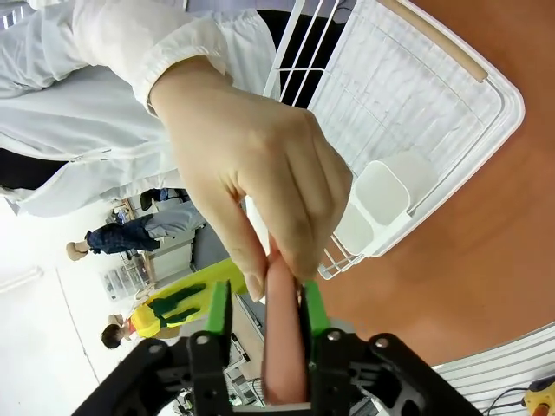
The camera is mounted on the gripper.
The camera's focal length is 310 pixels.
Which lies at the greater depth: the pink stick at (283, 347) or pixel (133, 243)?
(1) pixel (133, 243) (2) the pink stick at (283, 347)
(1)
Is the distance from the camera to pixel (162, 351) smaller than the distance from the camera to pixel (522, 363)?
(1) No (2) Yes
(2)
How far is pixel (185, 98) from me, looking through this camera?
(1) 3.1 inches (2) 5.0 inches (3) 8.1 inches (4) 13.3 inches
(3)
In terms of distance to the camera, which is greater: pixel (490, 272) or pixel (329, 120)?
(1) pixel (490, 272) (2) pixel (329, 120)
(2)
What distance is pixel (399, 111) from the camera at?
(1) 32.3 inches (2) 18.6 inches (3) 10.7 inches (4) 6.2 inches
(2)
How much is the distance from pixel (490, 272) to the pink stick at (283, 347)?
(1) 26.4 inches (2) 17.4 inches (3) 40.1 inches (4) 11.5 inches
(2)
Measure the straight-line distance from pixel (133, 243) to pixel (399, 111).
(1) 104.6 inches (2) 49.8 inches
(1)
